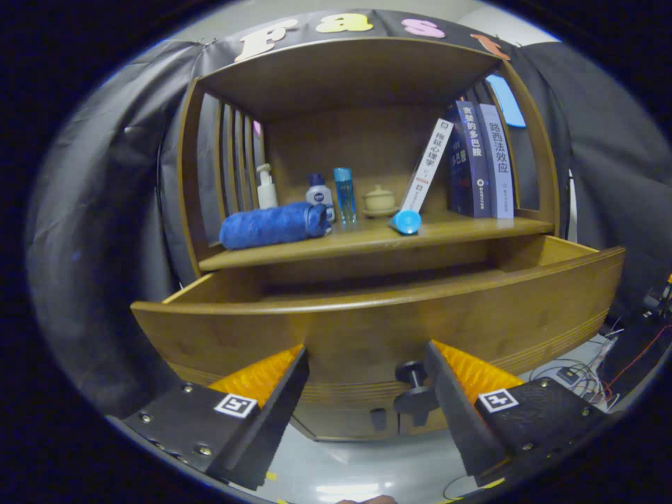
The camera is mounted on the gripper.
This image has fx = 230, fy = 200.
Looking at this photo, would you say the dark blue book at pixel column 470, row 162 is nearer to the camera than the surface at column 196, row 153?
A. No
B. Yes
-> A.
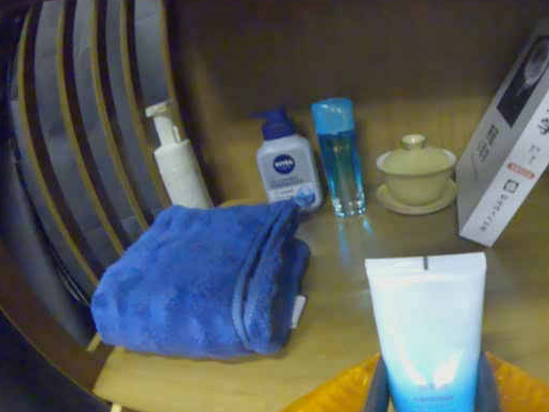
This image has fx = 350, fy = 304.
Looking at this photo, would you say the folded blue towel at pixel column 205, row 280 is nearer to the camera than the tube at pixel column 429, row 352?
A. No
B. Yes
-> A.
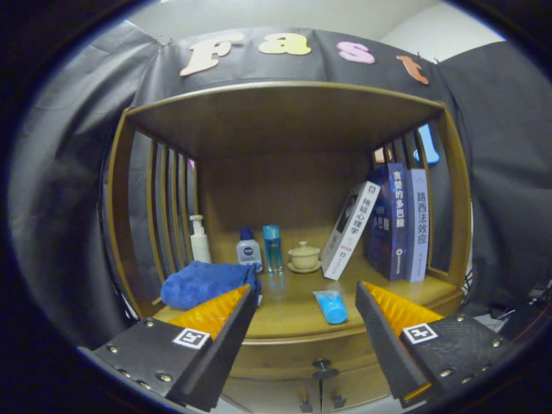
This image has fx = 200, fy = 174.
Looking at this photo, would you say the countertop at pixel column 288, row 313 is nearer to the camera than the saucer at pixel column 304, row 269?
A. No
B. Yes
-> B.
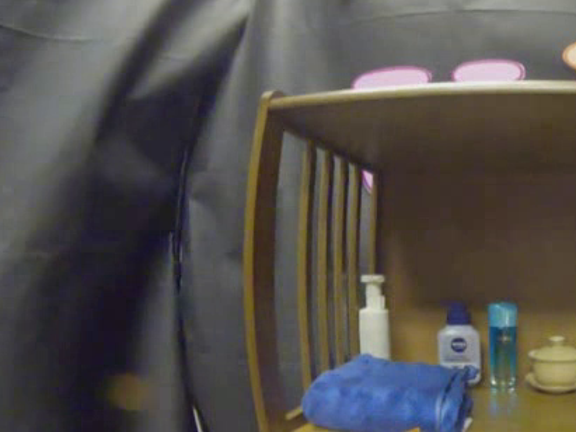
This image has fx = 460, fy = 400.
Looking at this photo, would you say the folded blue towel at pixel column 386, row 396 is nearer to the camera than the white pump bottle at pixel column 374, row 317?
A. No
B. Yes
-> B.
